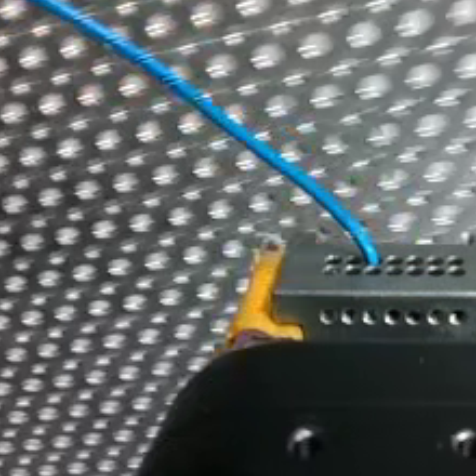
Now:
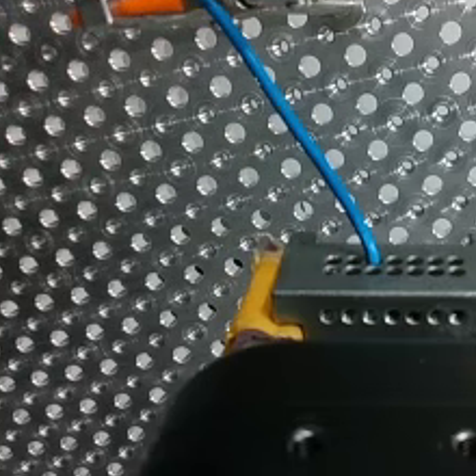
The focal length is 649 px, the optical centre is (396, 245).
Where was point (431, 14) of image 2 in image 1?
out of view
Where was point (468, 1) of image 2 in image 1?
out of view
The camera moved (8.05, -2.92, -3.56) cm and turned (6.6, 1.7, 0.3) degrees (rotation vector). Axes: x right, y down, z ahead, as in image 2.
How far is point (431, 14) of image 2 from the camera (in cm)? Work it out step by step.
In image 1: out of view, so can't triangulate
Depth ≈ 28.9 cm
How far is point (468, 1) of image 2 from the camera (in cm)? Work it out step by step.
In image 1: out of view, so can't triangulate
Depth ≈ 28.6 cm
